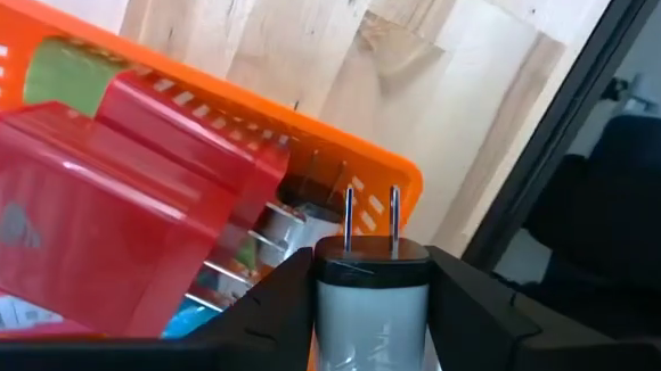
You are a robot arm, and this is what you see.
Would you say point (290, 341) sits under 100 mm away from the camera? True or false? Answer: true
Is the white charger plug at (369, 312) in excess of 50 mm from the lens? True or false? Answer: true
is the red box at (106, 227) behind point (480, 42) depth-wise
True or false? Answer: false
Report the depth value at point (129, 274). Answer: Roughly 90 mm from the viewpoint.
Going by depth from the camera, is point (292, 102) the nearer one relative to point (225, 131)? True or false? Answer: false
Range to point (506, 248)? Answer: I'd say 183 mm.
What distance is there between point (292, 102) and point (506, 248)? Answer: Roughly 127 mm.
